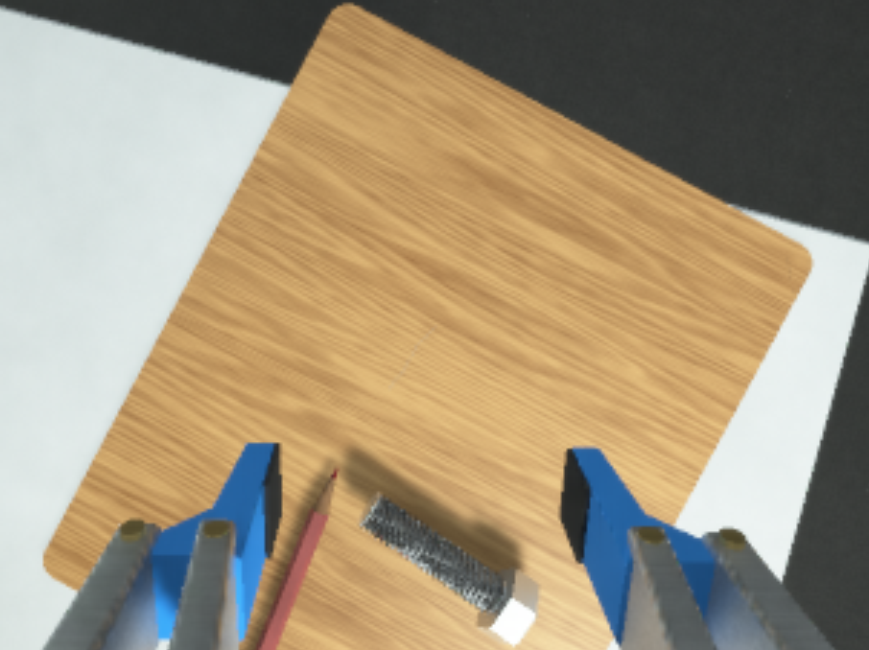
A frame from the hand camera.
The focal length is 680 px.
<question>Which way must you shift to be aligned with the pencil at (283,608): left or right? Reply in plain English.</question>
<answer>To line up with the pencil at (283,608), the gripper must shift left.</answer>
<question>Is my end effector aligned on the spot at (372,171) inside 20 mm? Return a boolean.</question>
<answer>false</answer>
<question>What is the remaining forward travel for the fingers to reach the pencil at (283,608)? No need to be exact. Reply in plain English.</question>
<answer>To be level with the pencil at (283,608), the gripper must still advance 14 cm.</answer>
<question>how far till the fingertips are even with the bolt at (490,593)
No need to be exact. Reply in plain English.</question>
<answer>Counting only the direction the gripper points, the bolt at (490,593) is ahead of the jaw tips by 13 cm.</answer>
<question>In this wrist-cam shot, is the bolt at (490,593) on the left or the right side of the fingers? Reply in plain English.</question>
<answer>Measured against the claw, the bolt at (490,593) lies right.</answer>
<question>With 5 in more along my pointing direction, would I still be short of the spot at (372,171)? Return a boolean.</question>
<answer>true</answer>
